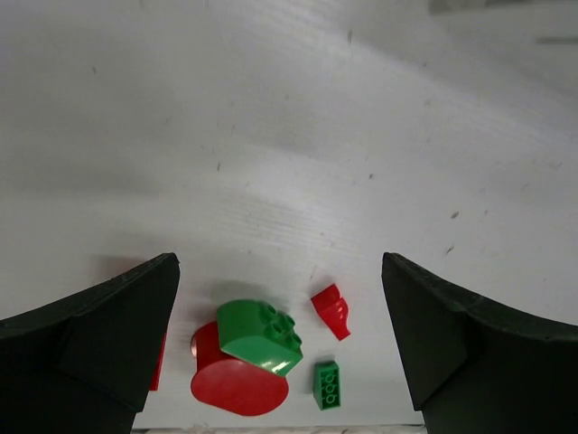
Which has more distance from the camera: the green rounded lego near [258, 337] or pixel [150, 30]?
Answer: The green rounded lego near [258, 337]
camera to the green brick near [327, 385] distance pls
Answer: Around 25.5 cm
how far away is the bench near [289, 135] from the camera in this shot
Answer: Around 17.7 cm
is the camera less than 27 cm away from the red oval lego near [237, 386]
Write 1 for yes and 0 for no.
Answer: 1
Of pixel [382, 111] and pixel [309, 344], which one is farther from the camera?
Answer: Pixel [309, 344]
Answer this for the image: pixel [384, 171] closer to the camera than pixel [444, 347]? Write 1 for yes and 0 for no.
Answer: 0
Does pixel [246, 274] fall at a range of less than 30 cm from the camera? Write 1 for yes and 0 for no.
Answer: 1
So how far away from us is pixel [270, 376] in this picture?
Answer: Around 20.5 cm
